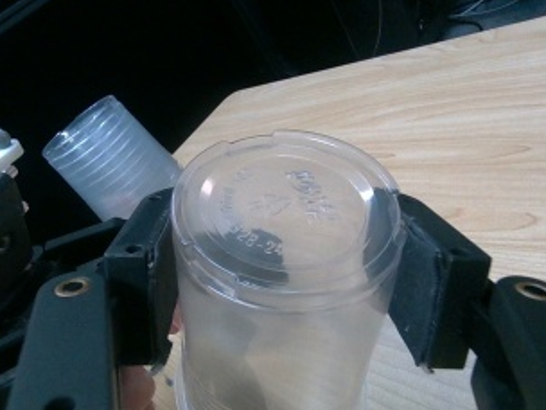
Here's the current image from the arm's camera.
Query: For this image, determine the depth of the point at <250, 24>.
A. 1504 mm
B. 5948 mm
C. 756 mm
D. 2991 mm
Result: A
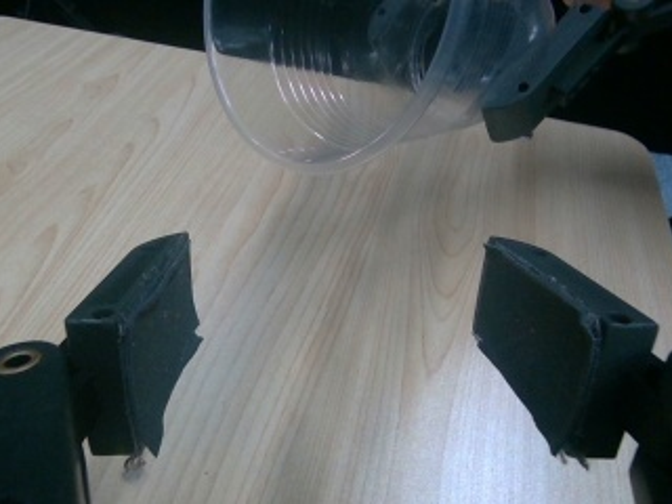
Query: For this image, determine the depth of the point at <57, 299>.
A. 2326 mm
B. 484 mm
C. 1061 mm
D. 221 mm
Result: D
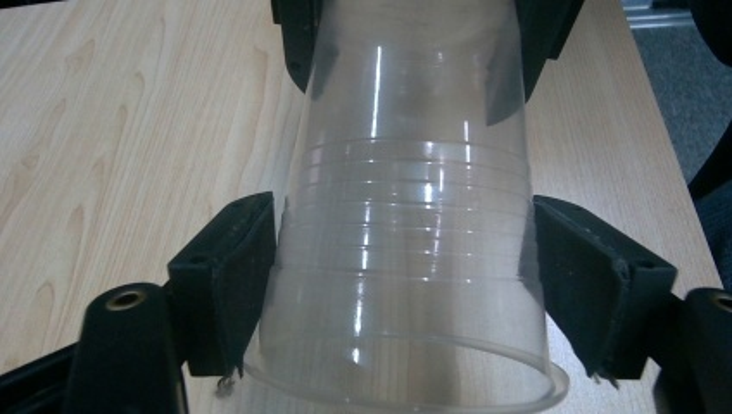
Query: For this image, determine the depth of the point at <560, 97>.
A. 217 mm
B. 307 mm
Result: A
